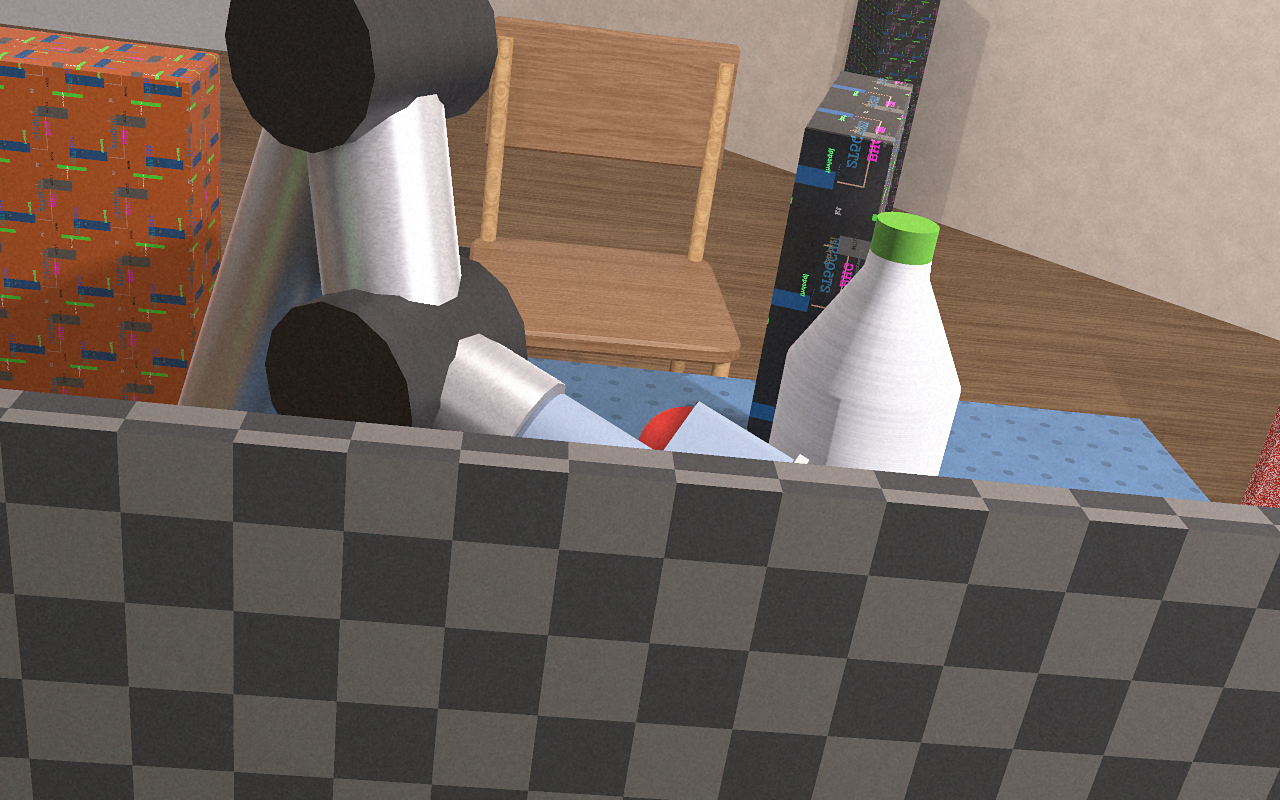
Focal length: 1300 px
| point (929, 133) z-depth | 436 centimetres |
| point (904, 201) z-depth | 449 centimetres |
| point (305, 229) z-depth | 60 centimetres |
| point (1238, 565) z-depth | 43 centimetres |
